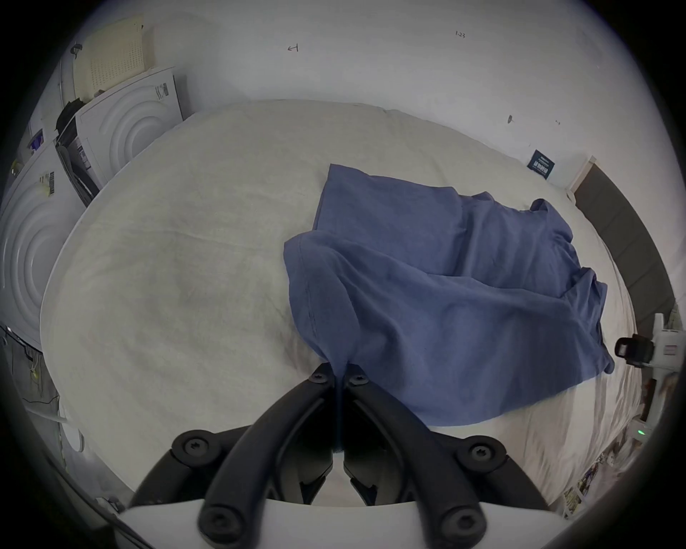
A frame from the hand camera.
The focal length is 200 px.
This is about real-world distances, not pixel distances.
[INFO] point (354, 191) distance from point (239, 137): 13 inches
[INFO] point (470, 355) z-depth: 6 inches
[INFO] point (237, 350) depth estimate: 6 inches
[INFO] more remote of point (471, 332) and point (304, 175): point (304, 175)
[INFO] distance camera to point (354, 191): 10 inches
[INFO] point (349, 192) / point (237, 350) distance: 9 inches
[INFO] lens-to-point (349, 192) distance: 10 inches
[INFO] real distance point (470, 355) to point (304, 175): 12 inches
